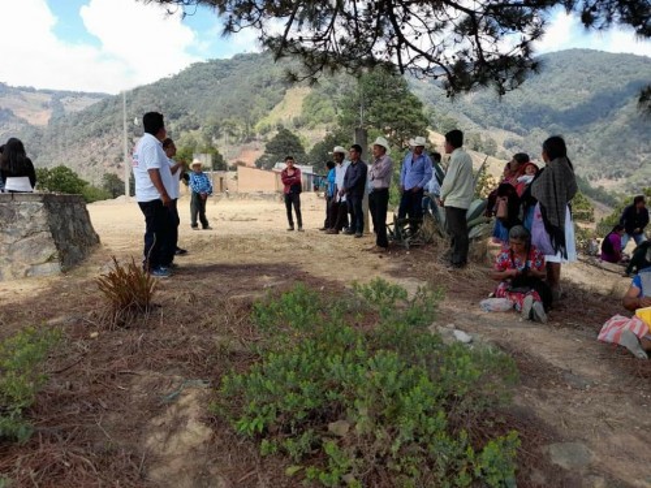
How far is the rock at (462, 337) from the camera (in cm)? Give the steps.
Edges: (452, 331), (472, 341)
True size ≈ 13.3 cm
Apparent size = √((472 − 452)² + (341 − 331)²) = 22 px
Focal length ≈ 520 px
Depth = focal length × true size / apparent size = 520 × 13.3 / 22 = 314.4 cm
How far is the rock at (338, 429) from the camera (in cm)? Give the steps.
Edges: (327, 427), (349, 427)
True size ≈ 9.1 cm
Apparent size = 349 − 327 = 22 px
Depth = focal length × true size / apparent size = 520 × 9.1 / 22 = 215.1 cm
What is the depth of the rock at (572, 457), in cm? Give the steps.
Edges: (548, 455), (592, 455)
True size ≈ 18.4 cm
Apparent size = 592 − 548 = 44 px
Depth = focal length × true size / apparent size = 520 × 18.4 / 44 = 217.5 cm
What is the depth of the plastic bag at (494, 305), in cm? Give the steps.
Edges: (479, 304), (513, 304)
True size ≈ 26.3 cm
Apparent size = 513 − 479 = 34 px
Depth = focal length × true size / apparent size = 520 × 26.3 / 34 = 402.2 cm
